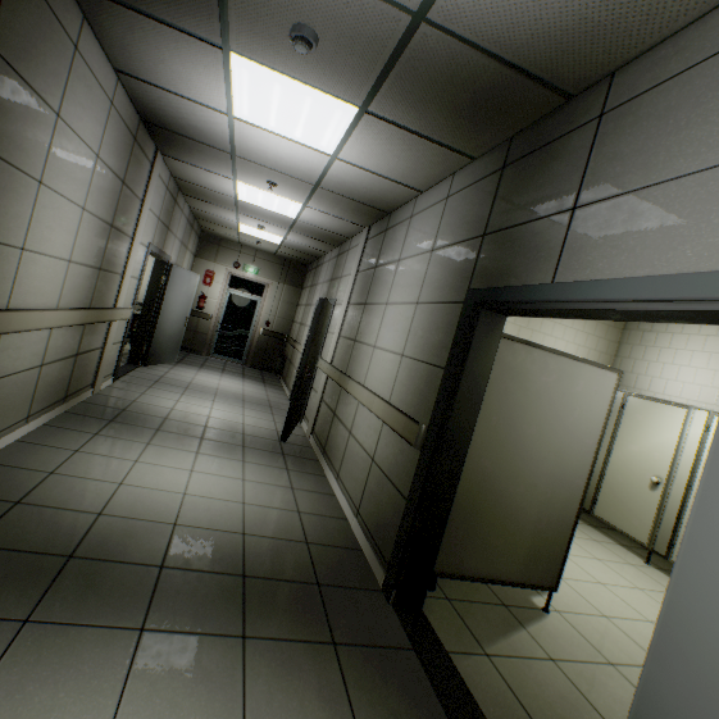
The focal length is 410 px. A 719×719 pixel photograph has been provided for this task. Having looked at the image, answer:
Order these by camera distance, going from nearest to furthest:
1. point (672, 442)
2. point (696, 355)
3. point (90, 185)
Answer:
point (90, 185)
point (672, 442)
point (696, 355)

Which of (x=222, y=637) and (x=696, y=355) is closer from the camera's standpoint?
(x=222, y=637)

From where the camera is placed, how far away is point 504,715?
7.21 ft

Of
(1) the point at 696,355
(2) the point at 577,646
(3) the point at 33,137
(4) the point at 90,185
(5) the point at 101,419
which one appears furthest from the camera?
(1) the point at 696,355

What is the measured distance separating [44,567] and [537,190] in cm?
350

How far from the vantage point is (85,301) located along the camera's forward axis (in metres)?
4.20

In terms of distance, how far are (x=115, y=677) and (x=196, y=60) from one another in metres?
3.71

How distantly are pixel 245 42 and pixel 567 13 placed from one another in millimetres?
1889

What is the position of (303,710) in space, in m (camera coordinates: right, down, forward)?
(-0.25, 1.56, 1.88)

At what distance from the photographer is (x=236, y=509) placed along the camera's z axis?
3.46m

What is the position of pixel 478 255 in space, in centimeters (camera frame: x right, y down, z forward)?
(83, -73, 288)

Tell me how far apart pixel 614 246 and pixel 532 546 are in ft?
7.79

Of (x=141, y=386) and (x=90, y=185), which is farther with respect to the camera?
(x=141, y=386)

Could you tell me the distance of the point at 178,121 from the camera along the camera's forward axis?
13.3ft

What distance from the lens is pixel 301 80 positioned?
2.79m

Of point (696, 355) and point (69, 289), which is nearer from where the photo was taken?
point (69, 289)

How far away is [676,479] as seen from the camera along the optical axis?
500 centimetres

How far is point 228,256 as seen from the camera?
1121 centimetres

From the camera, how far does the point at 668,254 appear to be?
1572 millimetres

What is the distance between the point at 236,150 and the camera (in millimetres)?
4418

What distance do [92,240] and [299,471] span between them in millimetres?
3247

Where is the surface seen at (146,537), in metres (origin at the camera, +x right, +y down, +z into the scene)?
(-1.42, 1.18, 2.73)

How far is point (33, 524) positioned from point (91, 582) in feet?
2.20
